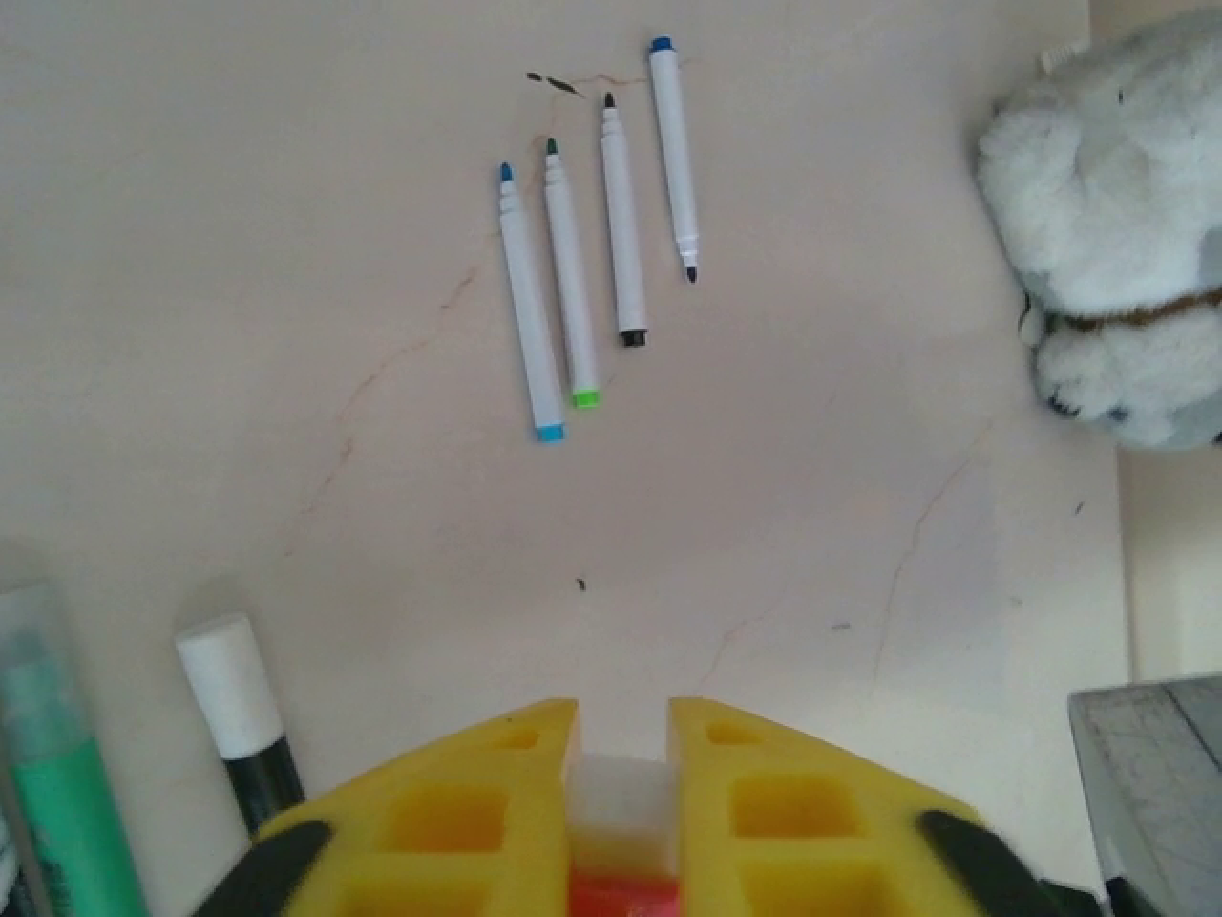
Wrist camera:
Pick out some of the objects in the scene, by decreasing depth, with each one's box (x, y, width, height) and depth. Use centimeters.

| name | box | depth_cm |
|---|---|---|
| white plush toy | [980, 10, 242, 439] | 39.4 |
| white marker pen | [649, 36, 50, 247] | 27.1 |
| white marker pen | [601, 92, 46, 256] | 25.9 |
| white marker pen | [544, 138, 56, 271] | 24.6 |
| white marker pen | [500, 162, 65, 281] | 24.1 |
| white marker pen | [176, 613, 130, 222] | 17.5 |
| green bottle | [0, 583, 147, 334] | 15.6 |

